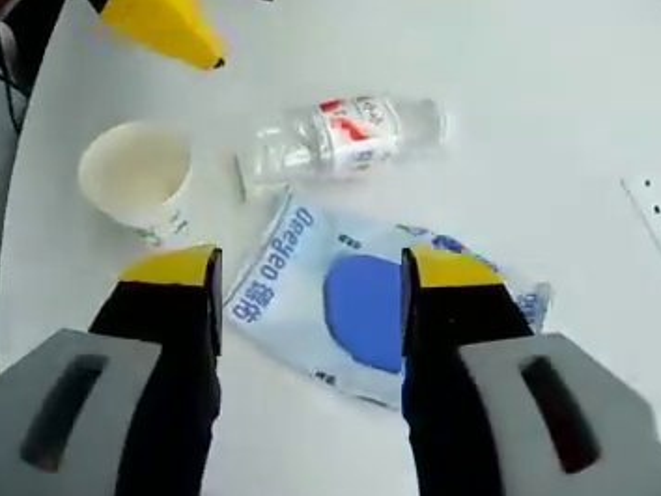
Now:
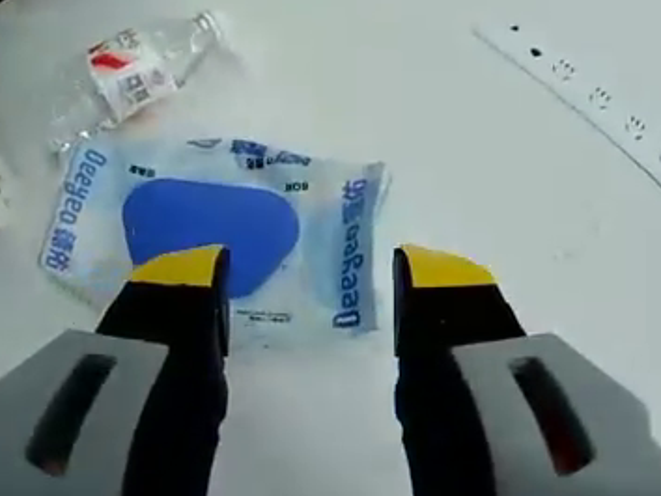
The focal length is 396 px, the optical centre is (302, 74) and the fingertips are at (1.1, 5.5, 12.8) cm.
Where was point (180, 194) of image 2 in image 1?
[379, 273]
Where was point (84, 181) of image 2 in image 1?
[291, 240]
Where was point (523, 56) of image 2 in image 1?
[648, 212]
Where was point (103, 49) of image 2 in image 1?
[340, 112]
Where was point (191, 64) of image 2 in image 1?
[410, 146]
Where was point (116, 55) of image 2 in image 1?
[356, 124]
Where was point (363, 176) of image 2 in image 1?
[533, 290]
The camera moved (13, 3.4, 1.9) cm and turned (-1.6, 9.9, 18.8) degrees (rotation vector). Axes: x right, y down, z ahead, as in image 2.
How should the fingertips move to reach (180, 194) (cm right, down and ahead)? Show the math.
Match in image 1: (379, 273)
Lens distortion: too large to triangulate
Depth ≈ 22.8 cm
Right of the camera ≈ -7.5 cm
Down from the camera ≈ 7.5 cm
Offset = (right, down, depth) - fingertips = (-7.5, 7.5, 22.8) - (1.1, 5.5, 12.8) = (-8.6, 2.0, 10.0) cm
If I closed now, would that point be between the fingertips? no
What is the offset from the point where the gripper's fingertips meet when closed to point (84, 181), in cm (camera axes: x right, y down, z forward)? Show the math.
Match in image 1: (291, 240)
Lens distortion: too large to triangulate
Depth ≈ 22.6 cm
Right of the camera ≈ -14.4 cm
Down from the camera ≈ 7.1 cm
Offset = (right, down, depth) - fingertips = (-14.4, 7.1, 22.6) - (1.1, 5.5, 12.8) = (-15.5, 1.6, 9.8) cm
If I closed now, would that point be between the fingertips? no
